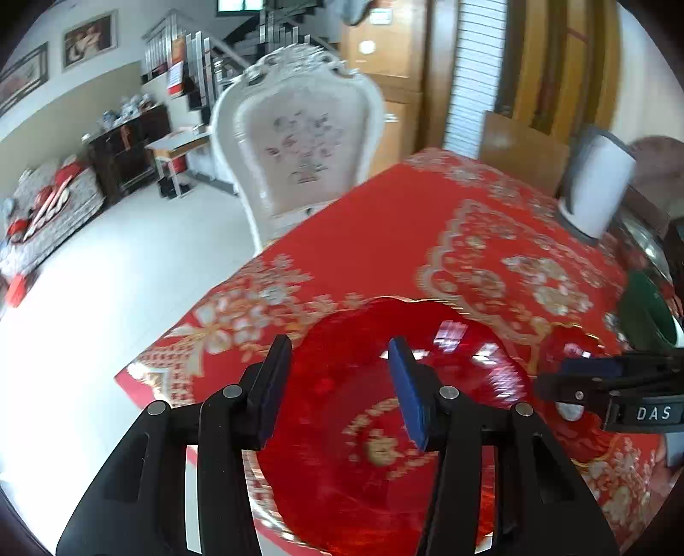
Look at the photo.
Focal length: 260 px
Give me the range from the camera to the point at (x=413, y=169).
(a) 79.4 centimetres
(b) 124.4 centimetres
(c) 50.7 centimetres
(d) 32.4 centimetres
(c) 50.7 centimetres
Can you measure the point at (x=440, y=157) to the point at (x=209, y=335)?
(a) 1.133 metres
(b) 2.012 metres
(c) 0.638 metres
(c) 0.638 metres
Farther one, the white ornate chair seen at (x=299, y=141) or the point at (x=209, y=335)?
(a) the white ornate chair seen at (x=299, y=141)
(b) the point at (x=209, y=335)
(a) the white ornate chair seen at (x=299, y=141)
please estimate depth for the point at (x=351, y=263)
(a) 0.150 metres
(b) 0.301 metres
(b) 0.301 metres
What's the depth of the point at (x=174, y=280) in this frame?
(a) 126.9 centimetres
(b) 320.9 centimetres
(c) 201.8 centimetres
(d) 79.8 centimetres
(a) 126.9 centimetres
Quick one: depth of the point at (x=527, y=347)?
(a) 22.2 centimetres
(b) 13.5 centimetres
(a) 22.2 centimetres
